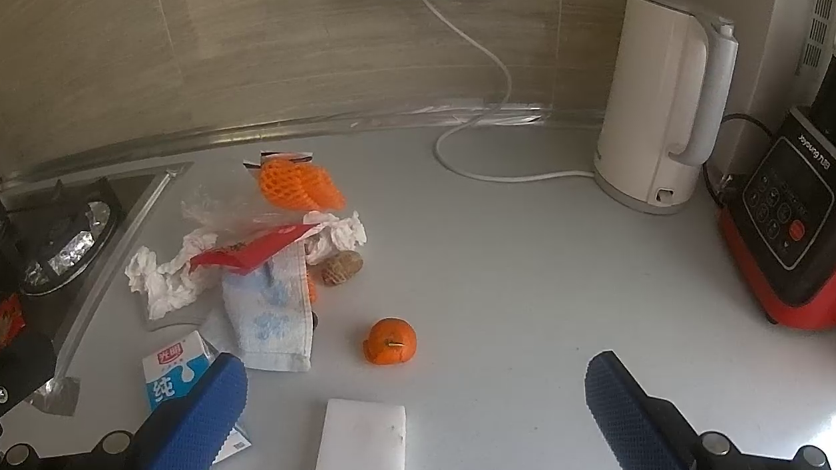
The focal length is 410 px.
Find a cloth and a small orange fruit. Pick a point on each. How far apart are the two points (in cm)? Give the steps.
Cloth: pixel (266, 303), depth ≈ 33.1 cm
Small orange fruit: pixel (391, 339), depth ≈ 31.6 cm
Difference in the image plane ≈ 11.0 cm
Depth difference = 33.1 - 31.6 = 1.5 cm
Total distance = sqrt(difference in the image plane^2 + depth difference^2) = sqrt(11.0^2 + 1.5^2) = 11.1 cm
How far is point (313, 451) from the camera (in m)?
0.278
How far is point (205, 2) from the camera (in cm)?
47.4
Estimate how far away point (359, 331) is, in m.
0.357
